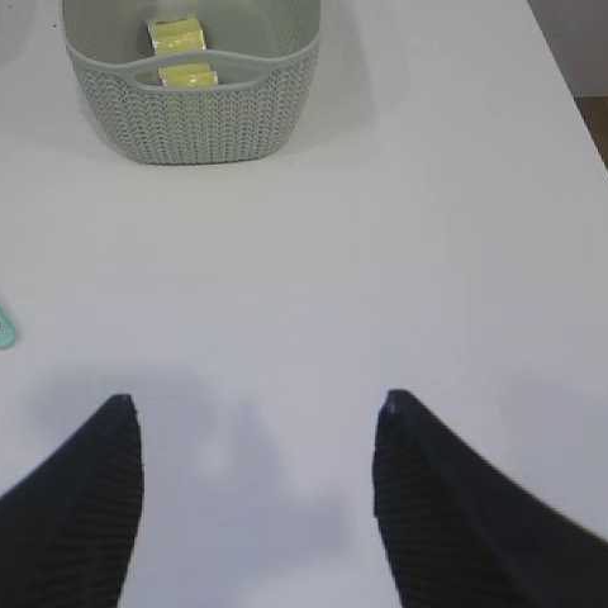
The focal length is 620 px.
> If this photo were printed and then turned round through a full circle, which side would the basket near (195, 96) be on, right or left?
Left
> Should someone behind the camera, looking the same way, grab the waste paper near (177, 37) with their left or right hand to avoid reaching across their body?
Left
